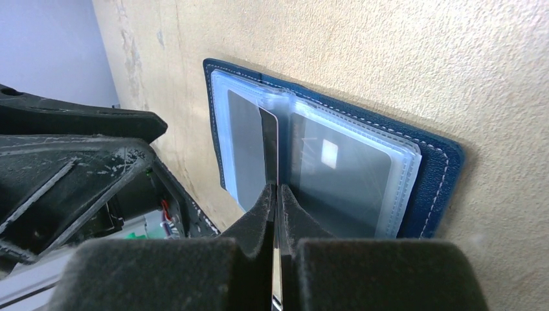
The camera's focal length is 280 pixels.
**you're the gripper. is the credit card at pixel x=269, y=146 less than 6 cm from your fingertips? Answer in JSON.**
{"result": true}

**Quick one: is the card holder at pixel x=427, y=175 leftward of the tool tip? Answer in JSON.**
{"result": false}

